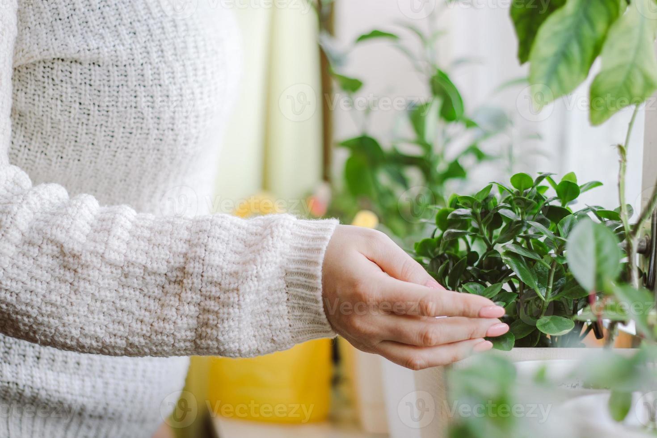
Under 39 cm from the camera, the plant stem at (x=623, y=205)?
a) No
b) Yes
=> a
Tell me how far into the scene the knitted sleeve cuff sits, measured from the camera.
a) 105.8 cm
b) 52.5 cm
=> b
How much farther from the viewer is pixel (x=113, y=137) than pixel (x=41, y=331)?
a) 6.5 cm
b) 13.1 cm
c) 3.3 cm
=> b
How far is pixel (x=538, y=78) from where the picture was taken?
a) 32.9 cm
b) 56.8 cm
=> b
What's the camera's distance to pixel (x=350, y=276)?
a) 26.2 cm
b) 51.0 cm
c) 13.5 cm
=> b
